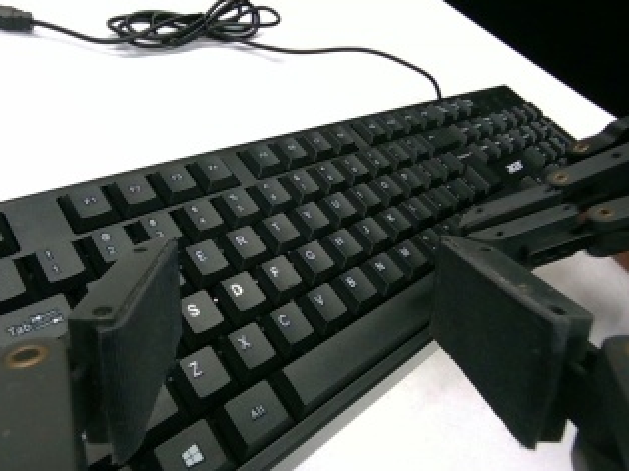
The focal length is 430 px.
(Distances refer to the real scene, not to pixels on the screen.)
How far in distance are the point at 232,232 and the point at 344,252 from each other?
0.050m

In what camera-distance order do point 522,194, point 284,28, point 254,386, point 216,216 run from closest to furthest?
point 254,386, point 216,216, point 522,194, point 284,28

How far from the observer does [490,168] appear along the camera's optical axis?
0.297 m

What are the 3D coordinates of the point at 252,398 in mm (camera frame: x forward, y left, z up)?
(140, 20, -53)

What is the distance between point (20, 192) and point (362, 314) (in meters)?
0.155

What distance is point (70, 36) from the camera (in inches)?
10.08

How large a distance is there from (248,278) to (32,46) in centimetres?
20.2

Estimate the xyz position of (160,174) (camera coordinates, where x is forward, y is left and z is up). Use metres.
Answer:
(0.180, 0.066, 0.026)

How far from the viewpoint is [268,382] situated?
5.85 inches

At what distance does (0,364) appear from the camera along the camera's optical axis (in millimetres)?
60

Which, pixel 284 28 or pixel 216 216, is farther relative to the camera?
pixel 284 28

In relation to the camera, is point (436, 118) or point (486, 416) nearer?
point (486, 416)

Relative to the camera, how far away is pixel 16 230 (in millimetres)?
144

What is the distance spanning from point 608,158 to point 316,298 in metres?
0.133

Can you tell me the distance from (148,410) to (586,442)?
7.3 cm

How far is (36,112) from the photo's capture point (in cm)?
20.7

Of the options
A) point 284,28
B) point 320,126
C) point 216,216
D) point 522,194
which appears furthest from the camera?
point 284,28

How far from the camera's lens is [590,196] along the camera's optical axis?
192mm

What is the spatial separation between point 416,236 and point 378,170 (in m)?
0.045

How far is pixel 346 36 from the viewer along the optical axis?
398 millimetres

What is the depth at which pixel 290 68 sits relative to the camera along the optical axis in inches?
12.85

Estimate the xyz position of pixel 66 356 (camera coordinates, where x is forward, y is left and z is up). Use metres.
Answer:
(0.064, 0.039, -0.019)

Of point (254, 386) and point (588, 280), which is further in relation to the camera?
point (588, 280)
